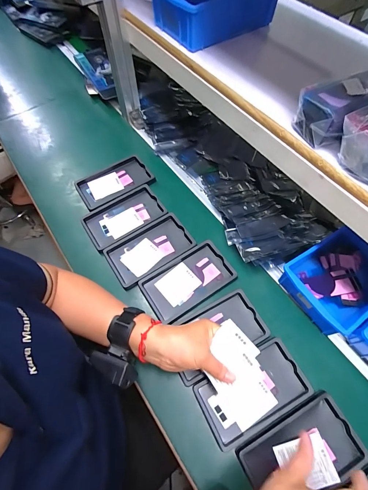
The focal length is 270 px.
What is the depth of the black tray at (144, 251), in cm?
51.7
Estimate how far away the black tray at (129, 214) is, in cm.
55.3
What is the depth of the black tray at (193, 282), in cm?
48.2
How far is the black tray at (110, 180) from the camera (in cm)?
59.9
